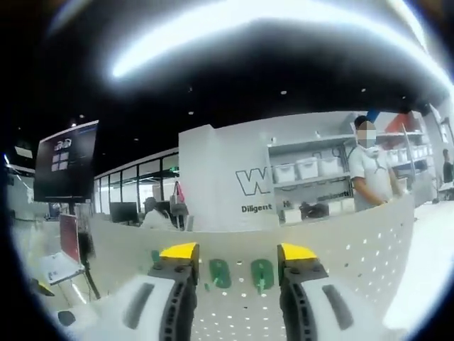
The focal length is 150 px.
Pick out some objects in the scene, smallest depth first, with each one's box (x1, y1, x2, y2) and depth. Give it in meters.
1. white shelf: [274, 172, 350, 188]; 1.840 m
2. white storage bin: [319, 157, 343, 176]; 1.846 m
3. white storage bin: [296, 157, 319, 180]; 1.887 m
4. white storage bin: [273, 164, 296, 183]; 1.967 m
5. white shelf: [268, 134, 355, 156]; 2.095 m
6. black computer monitor: [109, 202, 138, 223]; 2.133 m

